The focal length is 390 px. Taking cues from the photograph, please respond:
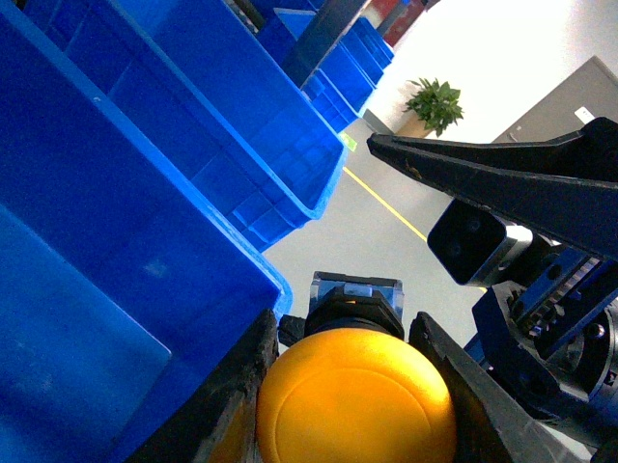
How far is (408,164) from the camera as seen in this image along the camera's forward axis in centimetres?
12.8

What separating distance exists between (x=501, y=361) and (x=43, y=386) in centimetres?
35.7

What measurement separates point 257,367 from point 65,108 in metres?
0.311

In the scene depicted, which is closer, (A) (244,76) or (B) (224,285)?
(B) (224,285)

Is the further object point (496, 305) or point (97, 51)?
point (97, 51)

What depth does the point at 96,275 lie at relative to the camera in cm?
38.4

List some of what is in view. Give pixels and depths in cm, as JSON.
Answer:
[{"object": "round domed yellow cap", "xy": [355, 404], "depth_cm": 7.0}]

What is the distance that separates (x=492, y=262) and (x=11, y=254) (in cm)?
39.5

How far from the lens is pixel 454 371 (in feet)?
0.251

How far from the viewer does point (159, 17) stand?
0.669m

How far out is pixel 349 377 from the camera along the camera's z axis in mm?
71

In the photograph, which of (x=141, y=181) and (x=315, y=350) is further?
(x=141, y=181)

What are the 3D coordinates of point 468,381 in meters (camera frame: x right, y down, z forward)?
(0.031, 0.028, 0.073)

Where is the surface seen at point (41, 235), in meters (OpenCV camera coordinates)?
(-0.261, -0.001, 0.372)

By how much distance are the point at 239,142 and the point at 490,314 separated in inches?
14.06

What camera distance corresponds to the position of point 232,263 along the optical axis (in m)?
0.350

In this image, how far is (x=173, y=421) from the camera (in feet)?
0.209

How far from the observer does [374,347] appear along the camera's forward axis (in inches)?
2.88
